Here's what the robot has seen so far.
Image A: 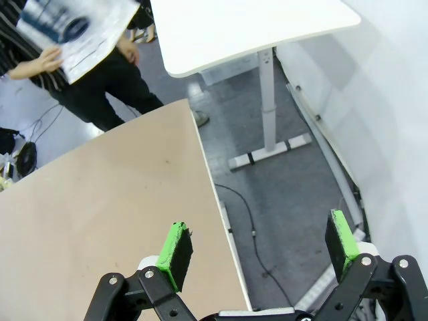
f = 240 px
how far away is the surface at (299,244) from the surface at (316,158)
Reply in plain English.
Best guess: 51.7 centimetres.
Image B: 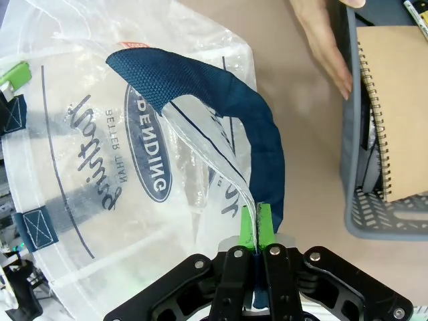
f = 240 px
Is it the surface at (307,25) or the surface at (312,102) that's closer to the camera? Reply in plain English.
That would be the surface at (307,25).
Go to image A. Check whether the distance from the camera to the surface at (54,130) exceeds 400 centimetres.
No.
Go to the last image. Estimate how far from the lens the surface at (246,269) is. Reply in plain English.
It's 8.9 centimetres away.
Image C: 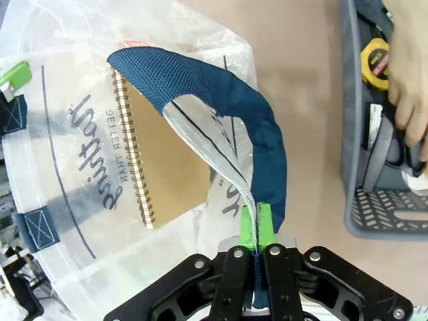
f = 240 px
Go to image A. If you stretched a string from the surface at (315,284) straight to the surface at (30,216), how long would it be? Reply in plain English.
About 119.5 centimetres, straight-line.
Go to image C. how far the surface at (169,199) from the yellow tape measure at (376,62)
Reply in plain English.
Roughly 33.8 centimetres.
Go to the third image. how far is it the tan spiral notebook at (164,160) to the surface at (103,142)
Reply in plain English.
Just about 7.7 centimetres.
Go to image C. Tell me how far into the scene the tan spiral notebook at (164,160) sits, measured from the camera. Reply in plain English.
Depth: 28.8 centimetres.
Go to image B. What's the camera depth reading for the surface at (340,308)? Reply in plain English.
It's roughly 7.9 centimetres from the lens.
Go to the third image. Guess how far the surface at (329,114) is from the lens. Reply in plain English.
I'd estimate 30.9 centimetres.
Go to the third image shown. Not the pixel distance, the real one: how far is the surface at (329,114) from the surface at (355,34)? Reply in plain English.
I get 14.6 centimetres.
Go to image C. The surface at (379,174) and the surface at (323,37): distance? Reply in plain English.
My estimate is 21.4 centimetres.
